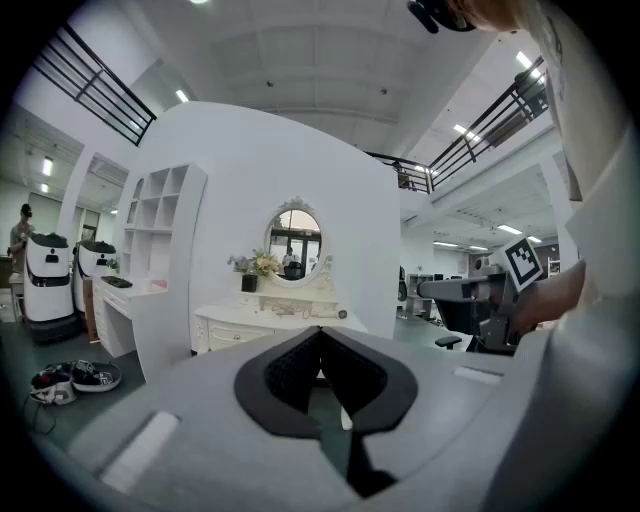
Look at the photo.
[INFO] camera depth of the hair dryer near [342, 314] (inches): 36
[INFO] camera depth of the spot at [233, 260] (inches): 43
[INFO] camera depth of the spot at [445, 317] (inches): 7
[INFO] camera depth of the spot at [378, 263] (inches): 49
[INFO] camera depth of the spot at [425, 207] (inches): 122
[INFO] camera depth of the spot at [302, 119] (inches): 142
